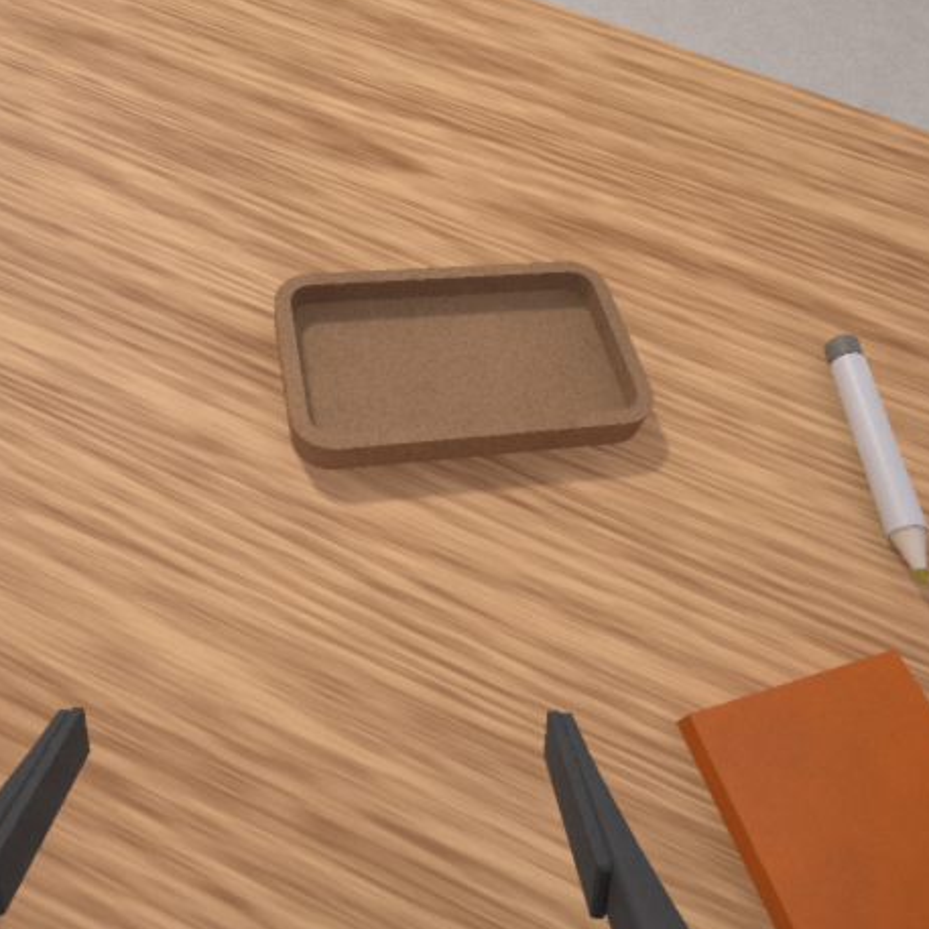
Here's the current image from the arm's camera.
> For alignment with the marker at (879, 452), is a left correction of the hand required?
No
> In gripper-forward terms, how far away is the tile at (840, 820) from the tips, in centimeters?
6.6
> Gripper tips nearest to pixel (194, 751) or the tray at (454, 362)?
pixel (194, 751)
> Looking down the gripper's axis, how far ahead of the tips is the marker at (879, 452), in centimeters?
16.7
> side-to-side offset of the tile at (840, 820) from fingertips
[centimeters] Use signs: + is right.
+13.9
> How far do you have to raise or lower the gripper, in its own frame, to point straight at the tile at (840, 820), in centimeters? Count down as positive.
+8.1
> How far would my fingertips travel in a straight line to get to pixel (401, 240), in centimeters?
25.3
